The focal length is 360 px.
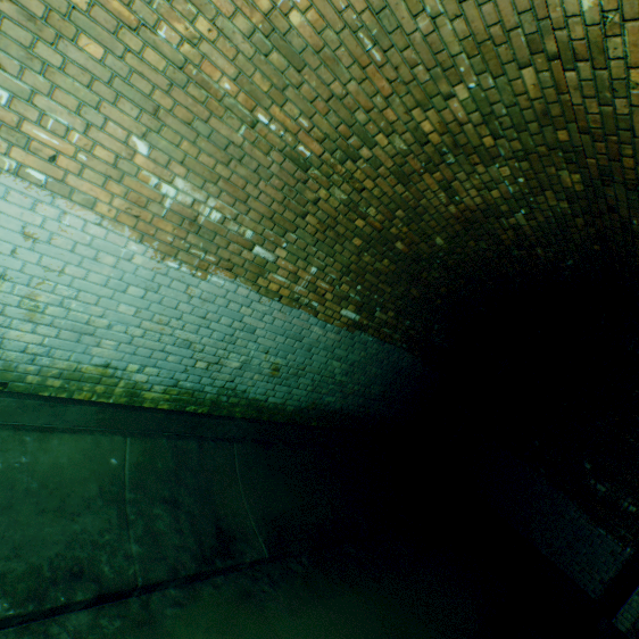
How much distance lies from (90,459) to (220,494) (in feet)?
4.37

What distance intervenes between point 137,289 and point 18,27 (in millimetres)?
1800

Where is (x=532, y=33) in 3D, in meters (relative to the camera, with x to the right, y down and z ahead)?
(1.36, -1.82, 2.28)

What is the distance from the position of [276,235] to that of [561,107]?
2.61 metres

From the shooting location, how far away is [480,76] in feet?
8.80

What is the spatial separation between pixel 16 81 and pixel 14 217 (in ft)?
2.80

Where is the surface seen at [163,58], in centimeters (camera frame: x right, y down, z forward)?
(-105, -176, 250)

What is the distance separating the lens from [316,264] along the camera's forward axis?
13.8 ft

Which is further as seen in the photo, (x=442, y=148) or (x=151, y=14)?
(x=442, y=148)

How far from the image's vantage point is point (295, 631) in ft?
10.5

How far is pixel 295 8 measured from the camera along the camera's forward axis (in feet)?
7.85

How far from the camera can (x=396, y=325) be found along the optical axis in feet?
18.4

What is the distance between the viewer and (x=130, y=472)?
3.48m

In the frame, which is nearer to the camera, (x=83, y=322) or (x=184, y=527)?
(x=83, y=322)

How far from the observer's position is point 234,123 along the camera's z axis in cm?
294

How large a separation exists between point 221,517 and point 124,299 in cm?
236

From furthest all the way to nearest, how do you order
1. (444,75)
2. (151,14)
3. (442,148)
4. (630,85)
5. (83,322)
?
(442,148), (83,322), (444,75), (151,14), (630,85)

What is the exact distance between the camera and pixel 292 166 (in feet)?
11.0

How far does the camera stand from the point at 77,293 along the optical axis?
3.04 meters

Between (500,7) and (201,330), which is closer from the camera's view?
(500,7)

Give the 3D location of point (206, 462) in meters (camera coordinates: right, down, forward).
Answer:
(-1.26, 1.59, 4.10)

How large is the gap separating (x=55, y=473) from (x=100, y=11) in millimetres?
3345

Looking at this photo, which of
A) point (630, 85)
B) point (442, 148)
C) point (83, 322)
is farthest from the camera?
point (442, 148)
